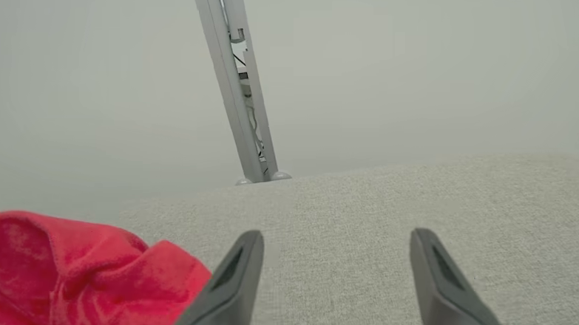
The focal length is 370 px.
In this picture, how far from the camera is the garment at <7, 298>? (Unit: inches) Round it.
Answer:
The garment at <7, 298> sits about 8 inches away.
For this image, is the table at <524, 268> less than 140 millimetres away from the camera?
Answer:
no
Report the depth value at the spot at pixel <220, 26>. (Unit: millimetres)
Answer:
The camera is 631 millimetres from the spot at pixel <220, 26>.
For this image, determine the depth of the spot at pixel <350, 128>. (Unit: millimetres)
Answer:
Close to 691 millimetres.
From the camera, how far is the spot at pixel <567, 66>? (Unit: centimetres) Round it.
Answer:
62 centimetres.
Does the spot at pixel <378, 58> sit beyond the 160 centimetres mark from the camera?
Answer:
no
